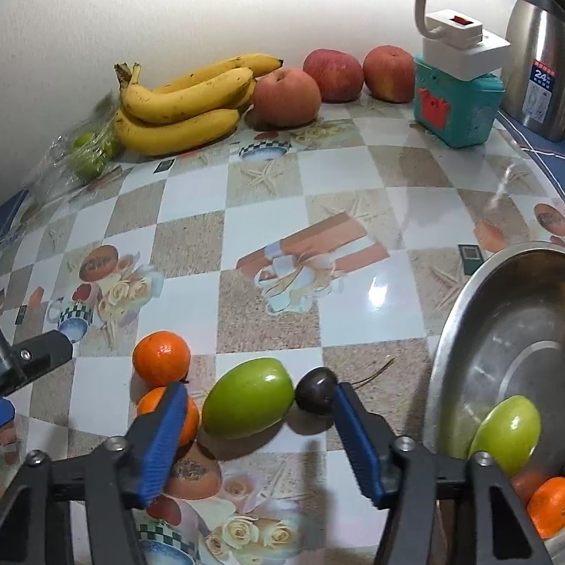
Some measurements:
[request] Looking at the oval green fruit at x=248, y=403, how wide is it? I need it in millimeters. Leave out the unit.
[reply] 36
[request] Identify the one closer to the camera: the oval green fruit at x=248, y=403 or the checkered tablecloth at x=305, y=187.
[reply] oval green fruit
